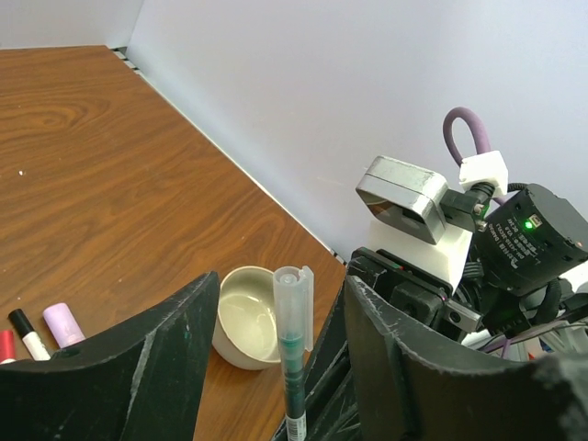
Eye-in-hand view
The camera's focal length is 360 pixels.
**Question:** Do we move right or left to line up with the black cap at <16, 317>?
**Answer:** Left

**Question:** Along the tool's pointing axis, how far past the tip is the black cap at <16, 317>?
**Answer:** 3.7 inches

